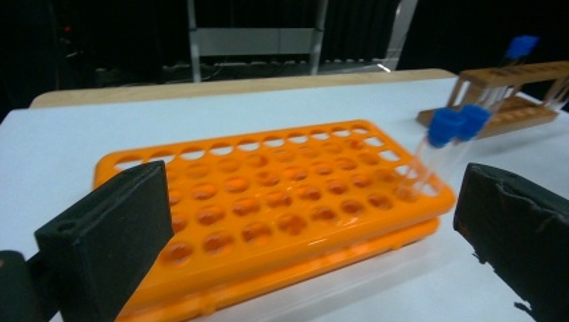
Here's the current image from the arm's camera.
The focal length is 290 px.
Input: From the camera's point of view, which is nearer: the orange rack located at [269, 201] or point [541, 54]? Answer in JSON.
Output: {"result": "orange rack located at [269, 201]"}
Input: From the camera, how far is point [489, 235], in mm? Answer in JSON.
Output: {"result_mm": 75}
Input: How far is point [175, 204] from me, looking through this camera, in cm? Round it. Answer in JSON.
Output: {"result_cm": 19}
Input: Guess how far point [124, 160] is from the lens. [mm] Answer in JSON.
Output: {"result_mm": 214}
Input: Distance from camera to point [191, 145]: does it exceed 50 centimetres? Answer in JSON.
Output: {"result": false}
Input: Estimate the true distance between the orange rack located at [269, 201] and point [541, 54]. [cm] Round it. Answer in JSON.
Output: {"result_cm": 117}
